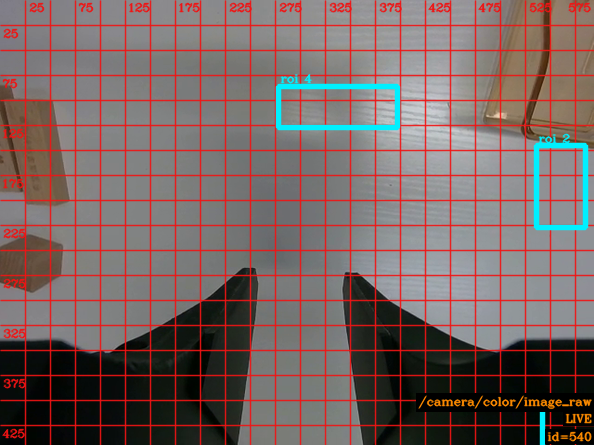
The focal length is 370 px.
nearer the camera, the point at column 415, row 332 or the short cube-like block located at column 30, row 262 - the point at column 415, row 332
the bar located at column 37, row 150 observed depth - 10 inches
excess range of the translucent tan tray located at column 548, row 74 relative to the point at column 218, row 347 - 6 inches
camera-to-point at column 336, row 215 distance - 10 inches
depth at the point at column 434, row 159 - 10 inches
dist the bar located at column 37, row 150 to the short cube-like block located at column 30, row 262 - 3 inches
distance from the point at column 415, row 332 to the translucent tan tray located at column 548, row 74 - 9 inches
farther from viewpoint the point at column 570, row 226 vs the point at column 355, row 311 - the point at column 570, row 226
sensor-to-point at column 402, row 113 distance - 9 inches
